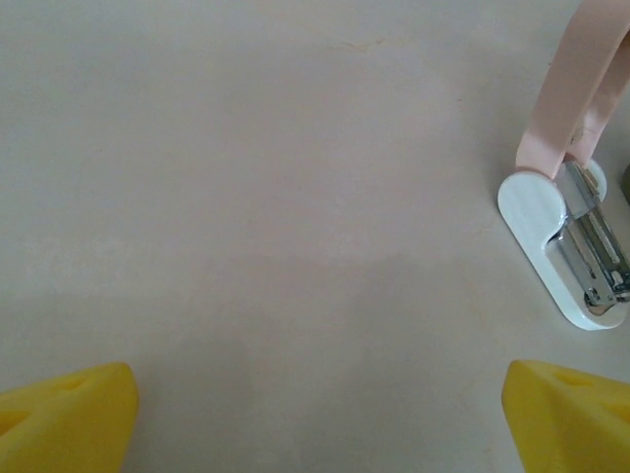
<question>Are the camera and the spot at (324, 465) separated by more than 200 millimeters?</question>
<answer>No.</answer>
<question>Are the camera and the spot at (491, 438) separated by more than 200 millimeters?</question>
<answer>No.</answer>
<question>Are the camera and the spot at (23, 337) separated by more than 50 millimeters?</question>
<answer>Yes.</answer>
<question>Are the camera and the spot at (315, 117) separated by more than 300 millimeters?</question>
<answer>No.</answer>
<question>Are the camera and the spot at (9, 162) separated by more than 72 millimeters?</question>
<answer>Yes.</answer>
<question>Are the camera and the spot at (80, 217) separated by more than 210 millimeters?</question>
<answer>No.</answer>
